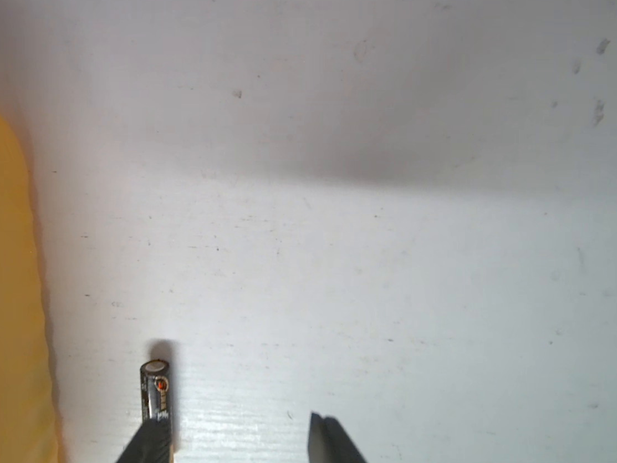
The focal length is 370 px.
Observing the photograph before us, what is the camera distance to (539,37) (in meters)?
0.17

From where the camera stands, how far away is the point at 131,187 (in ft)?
0.53

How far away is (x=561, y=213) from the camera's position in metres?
0.18

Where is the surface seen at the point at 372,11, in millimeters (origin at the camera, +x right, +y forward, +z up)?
(25, 165, 87)

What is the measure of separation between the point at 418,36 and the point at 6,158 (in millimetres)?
179

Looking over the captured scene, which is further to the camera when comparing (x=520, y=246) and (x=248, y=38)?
(x=520, y=246)

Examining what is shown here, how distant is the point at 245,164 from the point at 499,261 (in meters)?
0.12

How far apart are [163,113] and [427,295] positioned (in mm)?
140

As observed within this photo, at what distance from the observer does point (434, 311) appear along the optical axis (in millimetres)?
182

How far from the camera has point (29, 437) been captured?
0.450 feet

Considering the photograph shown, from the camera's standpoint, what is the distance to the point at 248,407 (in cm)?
17.7

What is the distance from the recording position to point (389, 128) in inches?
6.73

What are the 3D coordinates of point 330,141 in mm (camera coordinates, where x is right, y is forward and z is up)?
(8, 169, 37)

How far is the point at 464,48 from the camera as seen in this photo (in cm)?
17.1

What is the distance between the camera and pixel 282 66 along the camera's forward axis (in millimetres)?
163

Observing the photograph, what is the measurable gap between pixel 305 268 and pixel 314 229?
0.02 m

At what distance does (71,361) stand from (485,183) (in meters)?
0.21

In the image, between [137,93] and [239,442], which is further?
[239,442]

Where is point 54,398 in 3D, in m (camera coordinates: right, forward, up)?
(-0.128, 0.167, -0.079)

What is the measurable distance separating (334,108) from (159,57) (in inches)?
3.15

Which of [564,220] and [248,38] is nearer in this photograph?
[248,38]
